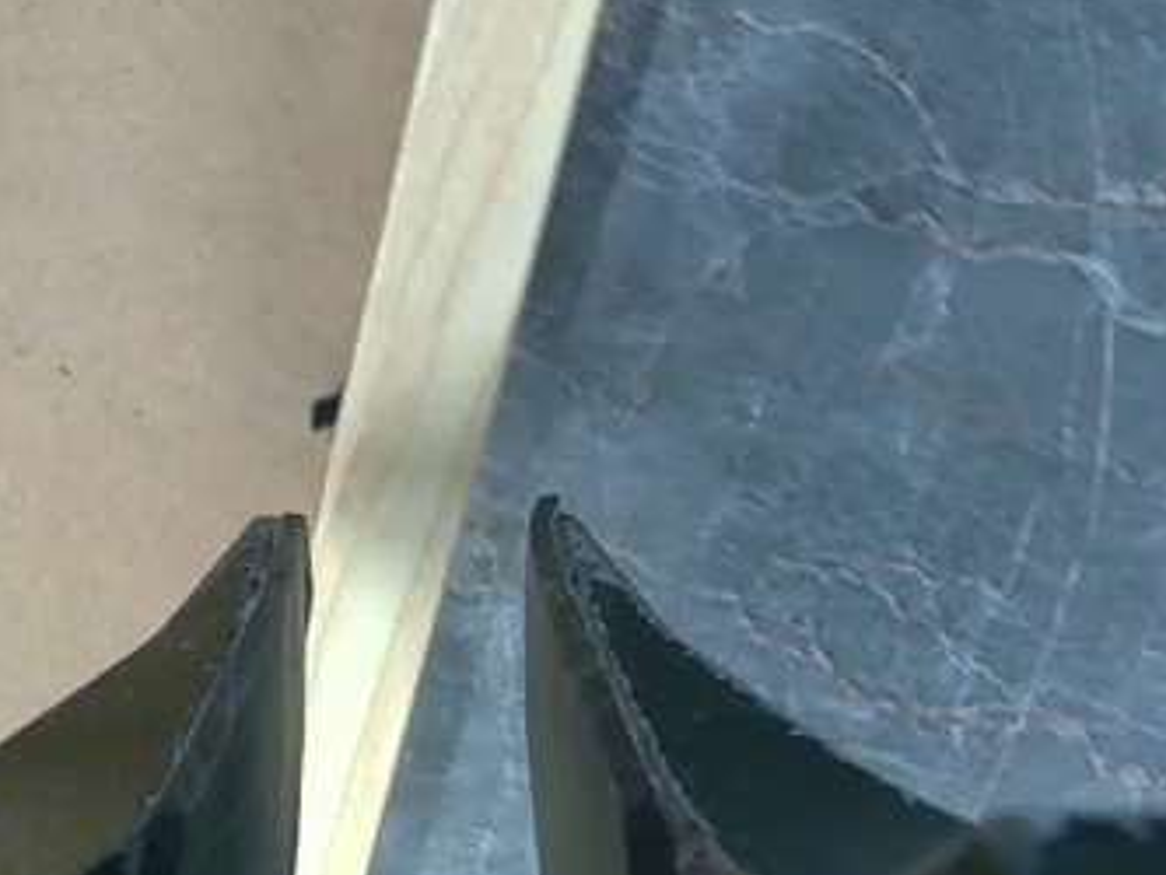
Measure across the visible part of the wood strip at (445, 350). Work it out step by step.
True size ≈ 1.5 cm
Edges: (361, 329), (504, 365)
Size in the image = √((504 − 361)² + (365 − 329)²) = 147 px
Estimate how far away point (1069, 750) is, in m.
0.174
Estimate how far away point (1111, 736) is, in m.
0.173
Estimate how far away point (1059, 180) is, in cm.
15.2
